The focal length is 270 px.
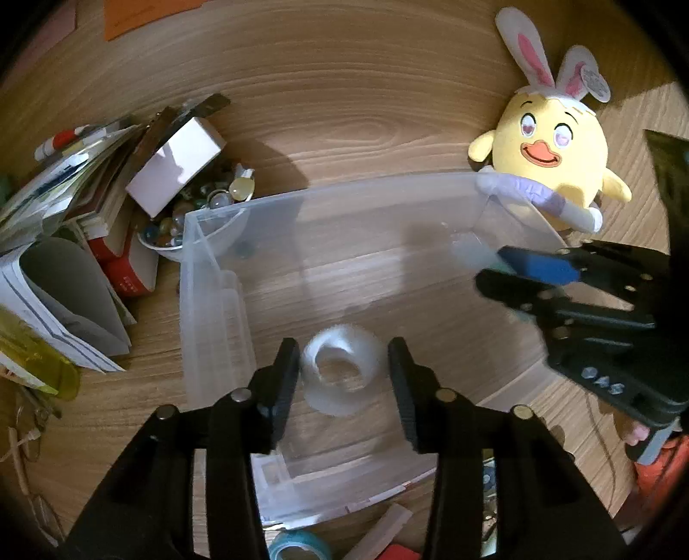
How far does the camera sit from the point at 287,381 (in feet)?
0.298

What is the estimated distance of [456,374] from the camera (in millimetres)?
170

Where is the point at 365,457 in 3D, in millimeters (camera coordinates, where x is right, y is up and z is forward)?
(13, -110, 135)

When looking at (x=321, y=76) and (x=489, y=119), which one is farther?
(x=489, y=119)

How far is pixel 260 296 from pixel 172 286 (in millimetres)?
86

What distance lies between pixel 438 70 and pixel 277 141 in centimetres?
18.9

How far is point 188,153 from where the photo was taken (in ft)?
0.460

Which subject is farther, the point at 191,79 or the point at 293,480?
the point at 191,79

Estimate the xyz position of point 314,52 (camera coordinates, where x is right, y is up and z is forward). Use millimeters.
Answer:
(-26, 195, 166)

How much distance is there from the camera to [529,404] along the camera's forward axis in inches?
6.02

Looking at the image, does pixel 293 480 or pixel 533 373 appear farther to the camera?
pixel 533 373

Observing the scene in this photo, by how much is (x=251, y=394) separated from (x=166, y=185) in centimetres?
15.4

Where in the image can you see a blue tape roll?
[302, 545]

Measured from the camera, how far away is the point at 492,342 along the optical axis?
184 mm

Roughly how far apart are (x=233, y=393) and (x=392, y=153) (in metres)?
0.292

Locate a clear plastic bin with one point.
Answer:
[207,280]

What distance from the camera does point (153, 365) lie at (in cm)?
15.6

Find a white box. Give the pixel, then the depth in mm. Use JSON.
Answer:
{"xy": [177, 168], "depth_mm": 142}

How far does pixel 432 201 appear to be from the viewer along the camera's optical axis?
20.0 cm

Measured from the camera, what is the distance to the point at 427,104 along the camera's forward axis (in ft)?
0.784
